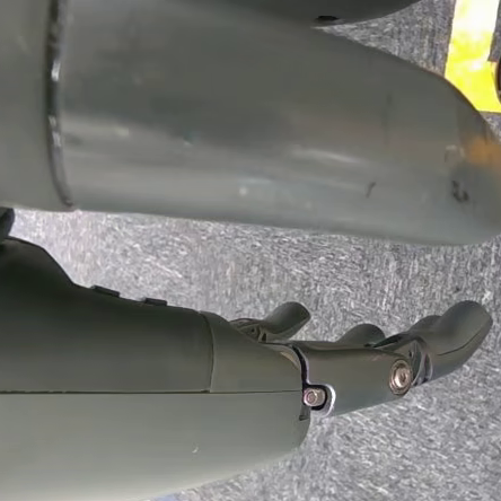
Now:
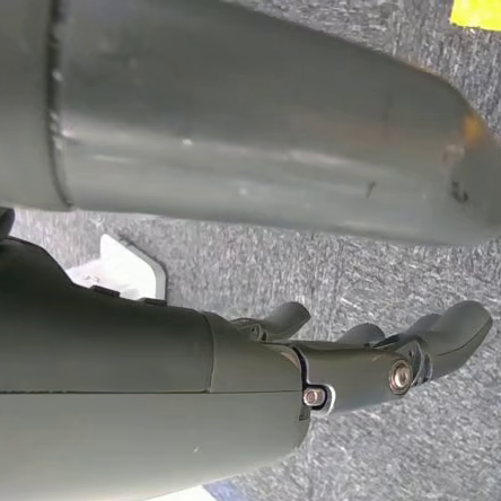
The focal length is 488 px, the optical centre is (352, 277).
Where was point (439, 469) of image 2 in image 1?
out of view
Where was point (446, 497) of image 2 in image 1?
out of view
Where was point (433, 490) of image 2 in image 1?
out of view
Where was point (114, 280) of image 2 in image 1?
hidden
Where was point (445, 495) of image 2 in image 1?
out of view
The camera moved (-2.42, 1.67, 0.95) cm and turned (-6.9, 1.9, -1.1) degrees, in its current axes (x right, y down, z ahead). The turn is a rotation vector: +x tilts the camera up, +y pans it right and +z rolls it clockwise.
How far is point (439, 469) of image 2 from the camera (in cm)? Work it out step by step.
Same point in image 1: out of view, so can't triangulate
Depth by eye ≈ 82.0 cm
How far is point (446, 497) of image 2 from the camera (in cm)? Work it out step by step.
Same point in image 1: out of view, so can't triangulate
Depth by eye ≈ 82.3 cm
